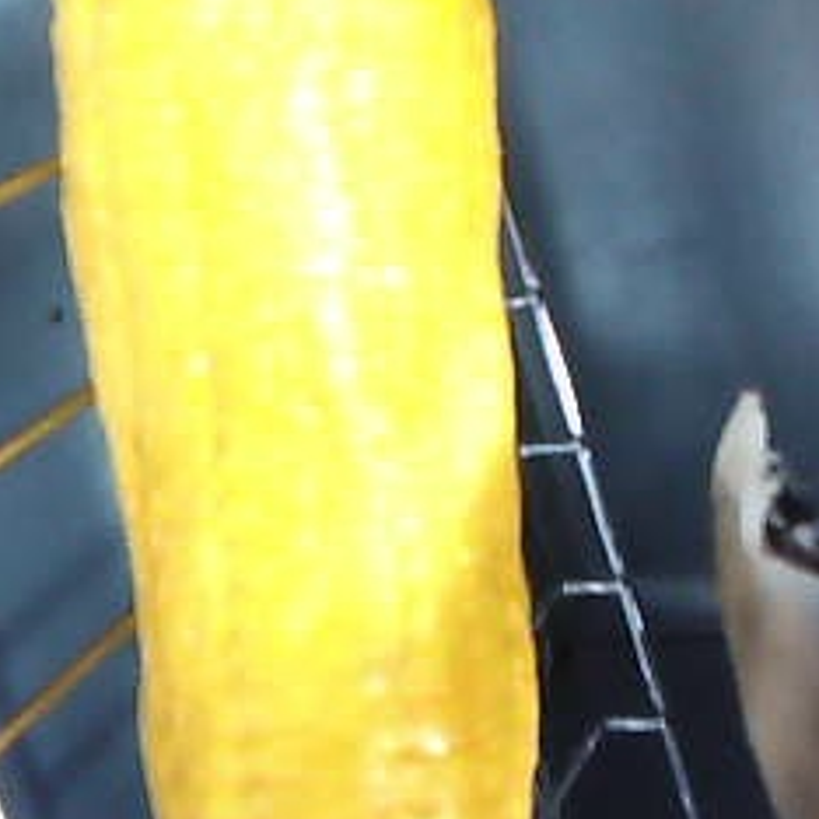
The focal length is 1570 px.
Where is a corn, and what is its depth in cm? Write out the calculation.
Location: (278, 78)
Opposite edges: (106, 428), (511, 402)
Apparent size = sqrt((511 - 106)^2 + (428 - 402)^2) = 406 px
Actual size ≈ 4.0 cm
Distance from the camera = focal length * actual size / apparent size = 1570 * 4.0 / 406 = 15.5 cm
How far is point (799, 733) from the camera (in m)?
0.115
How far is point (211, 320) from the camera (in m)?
0.148
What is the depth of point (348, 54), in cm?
14.5
